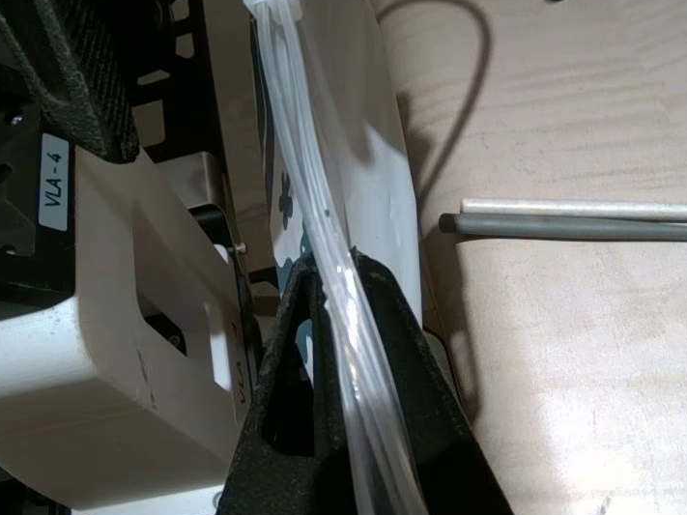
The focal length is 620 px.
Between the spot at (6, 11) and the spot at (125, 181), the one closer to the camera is the spot at (6, 11).
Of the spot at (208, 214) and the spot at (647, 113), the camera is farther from the spot at (208, 214).
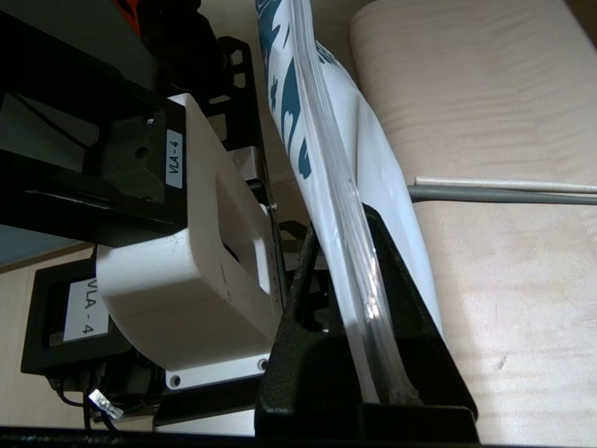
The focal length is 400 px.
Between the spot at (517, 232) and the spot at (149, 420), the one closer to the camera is the spot at (517, 232).
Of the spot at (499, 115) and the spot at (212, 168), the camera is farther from the spot at (499, 115).
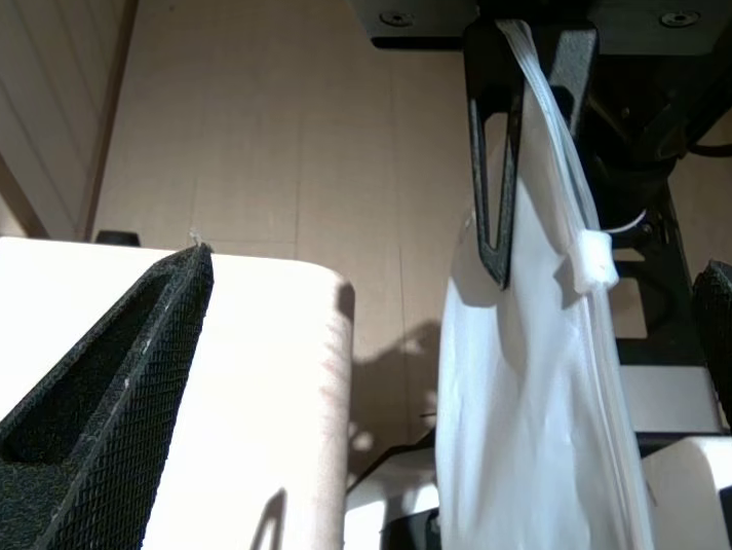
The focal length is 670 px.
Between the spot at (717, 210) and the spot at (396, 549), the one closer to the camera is the spot at (396, 549).
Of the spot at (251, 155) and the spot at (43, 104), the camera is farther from the spot at (251, 155).
